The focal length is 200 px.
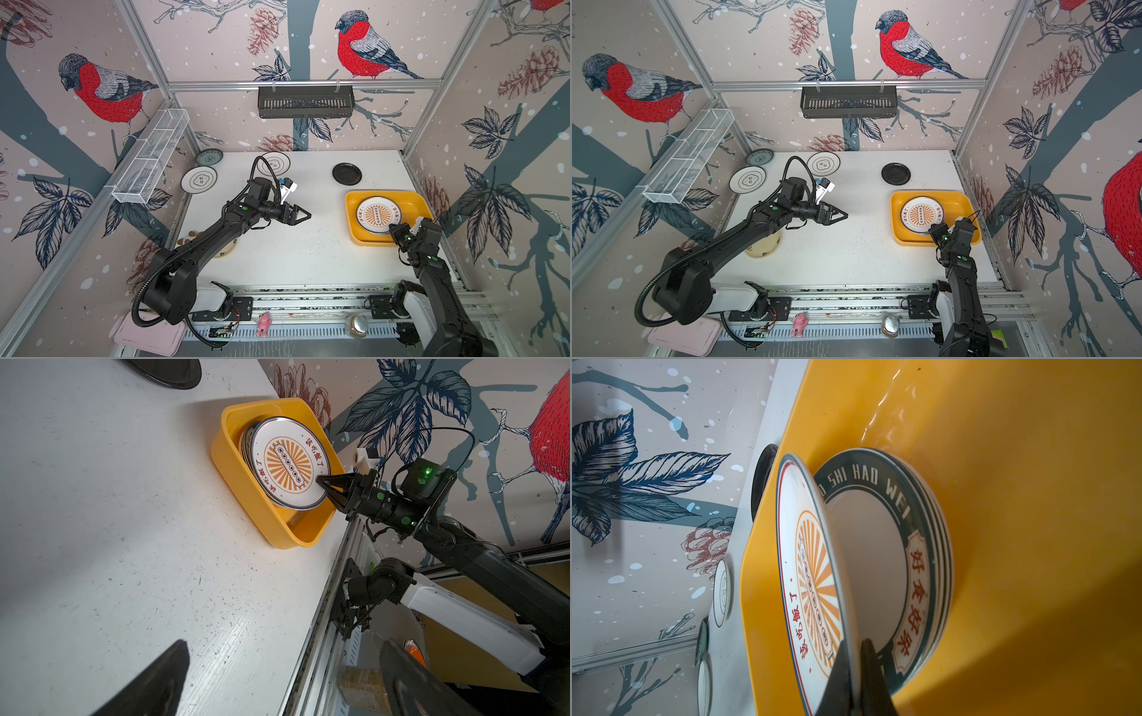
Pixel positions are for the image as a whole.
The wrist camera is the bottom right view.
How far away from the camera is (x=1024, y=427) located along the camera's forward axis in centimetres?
11.1

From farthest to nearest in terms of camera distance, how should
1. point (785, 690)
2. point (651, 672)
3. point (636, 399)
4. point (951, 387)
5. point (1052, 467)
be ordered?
point (651, 672)
point (636, 399)
point (785, 690)
point (951, 387)
point (1052, 467)

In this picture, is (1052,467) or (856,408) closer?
(1052,467)

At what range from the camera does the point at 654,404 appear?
382 mm

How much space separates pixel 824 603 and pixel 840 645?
0.070 meters

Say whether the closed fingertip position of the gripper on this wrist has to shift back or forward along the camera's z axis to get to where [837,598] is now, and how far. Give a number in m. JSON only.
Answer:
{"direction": "back", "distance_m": 0.021}

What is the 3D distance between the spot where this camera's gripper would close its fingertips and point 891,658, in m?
0.041

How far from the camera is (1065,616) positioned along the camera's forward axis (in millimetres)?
95

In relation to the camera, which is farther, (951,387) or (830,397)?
(830,397)

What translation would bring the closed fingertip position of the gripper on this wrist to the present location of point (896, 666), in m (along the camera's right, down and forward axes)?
(0.025, 0.024, 0.025)

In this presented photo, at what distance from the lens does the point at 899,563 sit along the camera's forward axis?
0.405 ft

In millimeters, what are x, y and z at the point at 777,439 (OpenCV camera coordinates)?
(-150, -171, 383)

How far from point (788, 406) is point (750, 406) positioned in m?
0.157

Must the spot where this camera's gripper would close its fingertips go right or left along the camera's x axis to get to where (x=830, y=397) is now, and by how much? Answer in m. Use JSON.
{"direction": "left", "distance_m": 0.021}

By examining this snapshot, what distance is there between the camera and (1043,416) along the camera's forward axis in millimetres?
105

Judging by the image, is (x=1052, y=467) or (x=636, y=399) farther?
(x=636, y=399)

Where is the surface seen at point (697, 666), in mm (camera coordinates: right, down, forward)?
(-633, 494, 796)

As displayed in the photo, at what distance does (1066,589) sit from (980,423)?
9.9cm

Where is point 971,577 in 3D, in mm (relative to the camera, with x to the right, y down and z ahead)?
(73, 25, 126)

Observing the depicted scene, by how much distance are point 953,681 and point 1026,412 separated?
15.7 cm

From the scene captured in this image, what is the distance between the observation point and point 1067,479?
0.097 meters

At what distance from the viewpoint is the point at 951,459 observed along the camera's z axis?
0.139 metres

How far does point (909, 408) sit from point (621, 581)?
83.9 cm

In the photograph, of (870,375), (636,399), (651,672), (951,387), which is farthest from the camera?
(651,672)

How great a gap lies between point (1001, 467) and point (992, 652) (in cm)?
10.1

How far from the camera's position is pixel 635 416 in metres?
0.380

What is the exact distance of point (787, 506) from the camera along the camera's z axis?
0.184 metres
